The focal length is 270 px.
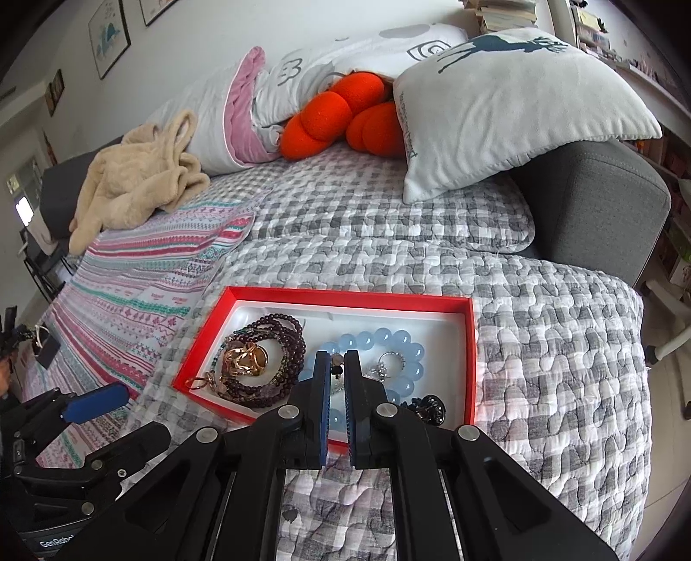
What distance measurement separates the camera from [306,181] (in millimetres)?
506

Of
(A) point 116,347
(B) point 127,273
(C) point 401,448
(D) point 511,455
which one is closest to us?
(C) point 401,448

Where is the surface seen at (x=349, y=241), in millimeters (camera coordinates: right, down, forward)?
(14, -60, 312)

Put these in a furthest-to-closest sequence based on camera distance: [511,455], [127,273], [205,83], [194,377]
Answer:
[205,83] → [127,273] → [194,377] → [511,455]

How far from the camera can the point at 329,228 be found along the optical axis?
14.38 inches

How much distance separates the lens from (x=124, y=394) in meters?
0.26

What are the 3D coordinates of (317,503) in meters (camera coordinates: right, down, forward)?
(-0.013, 0.135, 0.128)

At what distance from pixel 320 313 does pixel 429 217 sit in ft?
0.75

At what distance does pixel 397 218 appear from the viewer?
341mm

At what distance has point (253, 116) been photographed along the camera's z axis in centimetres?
69.5

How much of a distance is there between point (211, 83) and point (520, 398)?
1.16 metres

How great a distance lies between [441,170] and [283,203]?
0.893 ft

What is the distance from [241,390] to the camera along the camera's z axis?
152 millimetres

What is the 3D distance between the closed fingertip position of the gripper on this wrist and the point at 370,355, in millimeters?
36

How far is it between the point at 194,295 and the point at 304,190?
268 millimetres

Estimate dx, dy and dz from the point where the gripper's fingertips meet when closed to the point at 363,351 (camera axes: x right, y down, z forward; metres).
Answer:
(0.015, 0.001, 0.033)

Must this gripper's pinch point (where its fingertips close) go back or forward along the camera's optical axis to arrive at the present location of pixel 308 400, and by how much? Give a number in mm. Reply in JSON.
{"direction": "back", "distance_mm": 43}

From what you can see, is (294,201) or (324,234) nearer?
(324,234)

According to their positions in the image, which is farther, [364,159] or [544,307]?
[364,159]

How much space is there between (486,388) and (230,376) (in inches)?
6.99

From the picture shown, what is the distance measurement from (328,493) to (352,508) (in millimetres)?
19

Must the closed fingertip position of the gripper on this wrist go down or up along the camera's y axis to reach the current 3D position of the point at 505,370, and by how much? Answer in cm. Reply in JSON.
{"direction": "down", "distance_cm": 2.2}

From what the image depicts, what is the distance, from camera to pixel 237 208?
532 mm

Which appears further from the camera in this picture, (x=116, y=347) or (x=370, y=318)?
(x=116, y=347)

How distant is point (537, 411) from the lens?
0.432 feet

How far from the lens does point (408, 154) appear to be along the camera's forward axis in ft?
1.06

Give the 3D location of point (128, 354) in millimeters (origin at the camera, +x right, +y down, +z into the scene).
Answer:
(-308, 92, 293)
